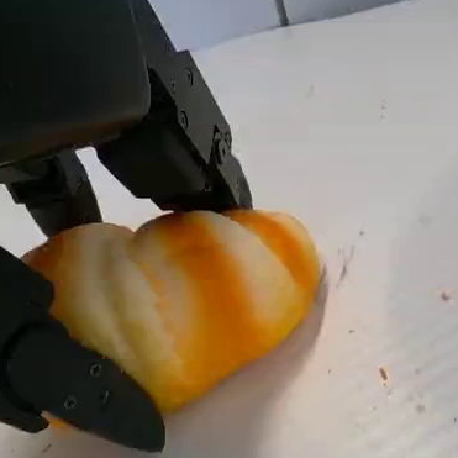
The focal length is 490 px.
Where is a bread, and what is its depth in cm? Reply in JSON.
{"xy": [188, 296], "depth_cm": 13.5}
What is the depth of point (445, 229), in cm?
16.6
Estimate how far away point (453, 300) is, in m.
0.142
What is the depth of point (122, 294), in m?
0.132
